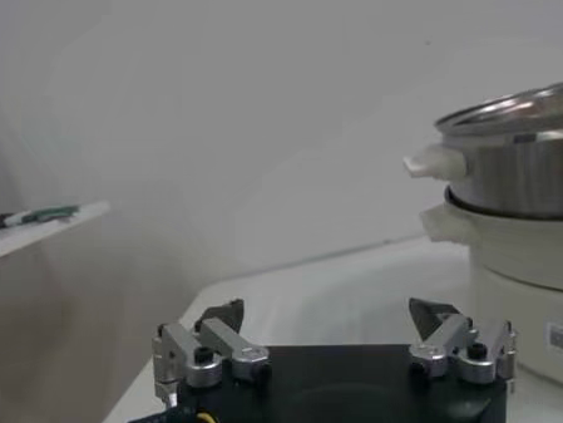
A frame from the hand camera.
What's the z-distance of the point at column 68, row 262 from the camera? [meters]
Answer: 0.860 meters
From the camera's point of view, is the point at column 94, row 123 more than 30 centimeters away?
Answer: yes
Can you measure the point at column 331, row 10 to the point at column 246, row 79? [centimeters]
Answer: 18.3 centimeters
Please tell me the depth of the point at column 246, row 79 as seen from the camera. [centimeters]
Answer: 72.1 centimeters
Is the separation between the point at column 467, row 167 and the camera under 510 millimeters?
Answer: yes
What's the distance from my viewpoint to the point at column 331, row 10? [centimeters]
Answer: 67.3 centimeters
